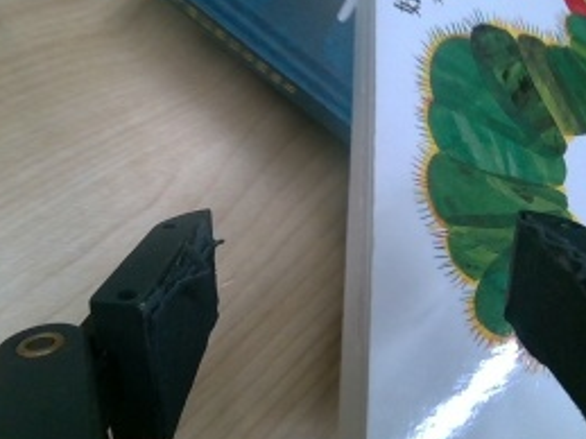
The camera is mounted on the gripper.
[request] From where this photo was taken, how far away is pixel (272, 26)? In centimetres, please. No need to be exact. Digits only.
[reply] 14
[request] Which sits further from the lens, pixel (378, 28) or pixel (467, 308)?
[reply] pixel (378, 28)
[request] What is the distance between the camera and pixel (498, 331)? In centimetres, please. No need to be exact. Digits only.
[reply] 10
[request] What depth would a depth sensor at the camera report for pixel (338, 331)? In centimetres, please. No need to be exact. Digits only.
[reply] 15
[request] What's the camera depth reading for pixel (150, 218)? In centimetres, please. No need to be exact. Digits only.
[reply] 15
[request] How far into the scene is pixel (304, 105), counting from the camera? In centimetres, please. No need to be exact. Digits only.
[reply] 14
